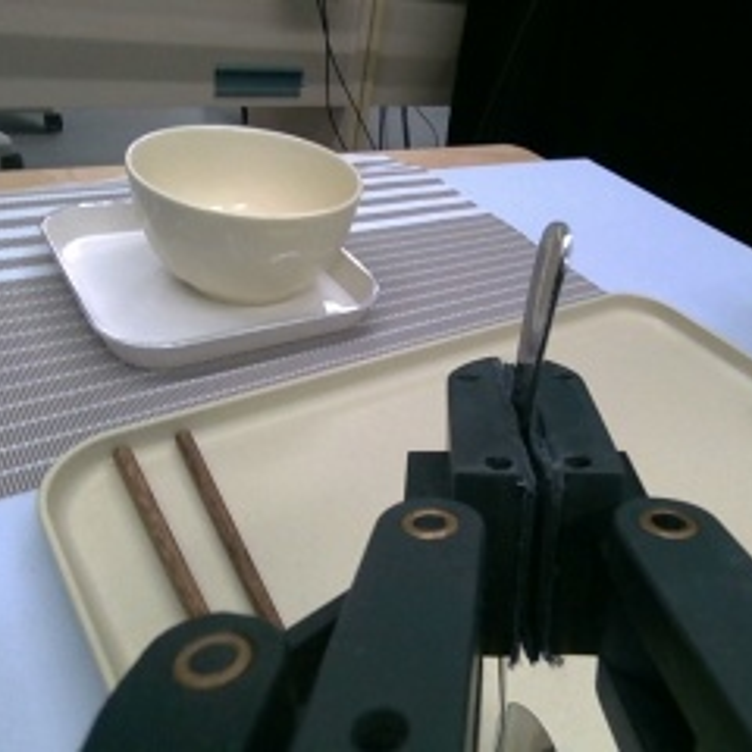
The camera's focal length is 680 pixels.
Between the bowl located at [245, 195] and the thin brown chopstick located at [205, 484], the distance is 21.2 cm.
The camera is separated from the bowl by 40.8 cm.
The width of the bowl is 10.2 cm.
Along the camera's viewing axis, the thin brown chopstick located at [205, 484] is 25.9 cm out.
